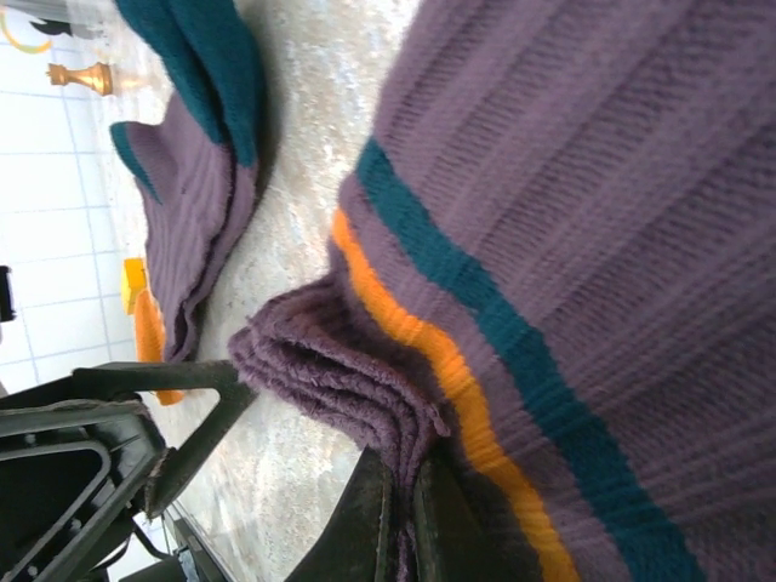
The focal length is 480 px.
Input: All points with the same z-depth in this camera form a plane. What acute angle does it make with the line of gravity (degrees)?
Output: About 34 degrees
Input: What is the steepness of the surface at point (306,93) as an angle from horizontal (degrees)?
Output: About 0 degrees
